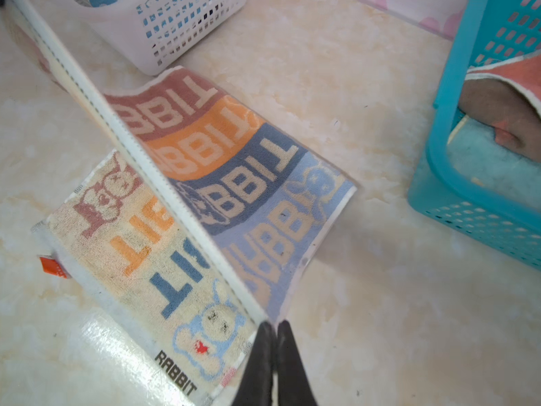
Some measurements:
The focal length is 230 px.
Q: Give me the range from the camera to the point at [59, 253]. (Unit: cm)
A: roughly 24.5 cm
Q: Is the distance from the camera to the point at [199, 277] smaller than the distance from the camera to the point at [326, 15]? Return a boolean.
A: true
Q: Is the camera closer to the point at [60, 150] than to the point at [525, 218]? Return a boolean.
A: false
Q: From where this photo was taken, how far away is the point at [86, 168]? (Unit: cm)
A: roughly 27.6 cm
Q: Find the depth of the point at [50, 373]. (Unit: cm)
A: roughly 21.1 cm
Q: what's the real distance the point at [86, 168] to the point at [50, 373]
(Unit: cm)
A: roughly 19.6 cm
